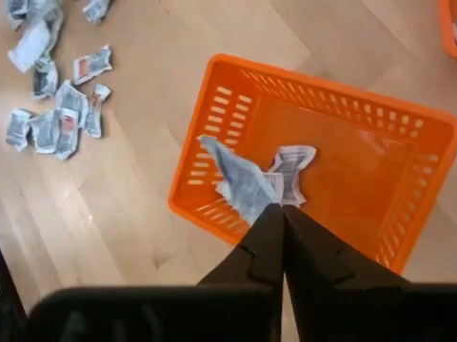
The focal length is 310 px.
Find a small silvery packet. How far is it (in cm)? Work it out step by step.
Location: (19, 127)
Edges: (15, 148), (21, 109)
Span in pixels = √((21 - 15)² + (148 - 109)²) = 39 px
True span ≈ 5.2 cm
Depth = focal length × true span / span in pixels = 310 × 5.2 / 39 = 41.3 cm
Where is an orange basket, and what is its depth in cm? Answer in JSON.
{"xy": [387, 142], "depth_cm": 21.0}
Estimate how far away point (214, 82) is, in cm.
21.5
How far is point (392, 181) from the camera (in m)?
0.209
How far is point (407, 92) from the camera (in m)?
0.211
